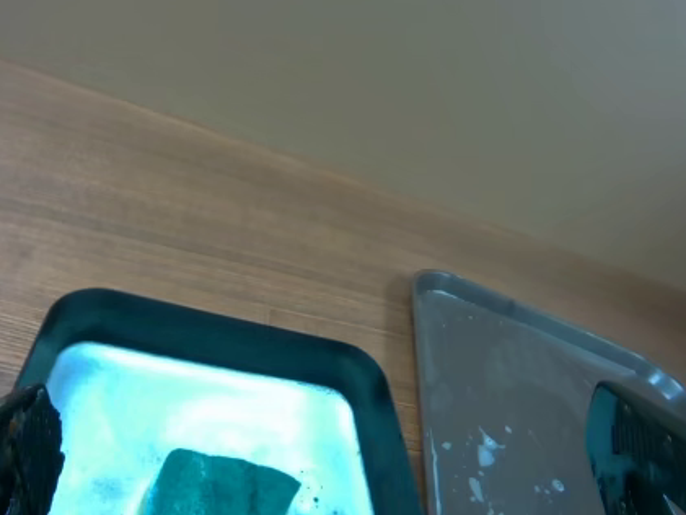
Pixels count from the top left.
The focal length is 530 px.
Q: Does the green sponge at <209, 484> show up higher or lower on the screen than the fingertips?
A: Lower.
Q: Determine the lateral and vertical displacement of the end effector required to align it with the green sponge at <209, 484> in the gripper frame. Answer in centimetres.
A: Left: 4.7 centimetres / down: 12.1 centimetres.
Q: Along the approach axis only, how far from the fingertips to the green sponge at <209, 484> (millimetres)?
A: ~78 millimetres.
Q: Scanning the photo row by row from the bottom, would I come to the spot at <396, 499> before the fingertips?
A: Yes.
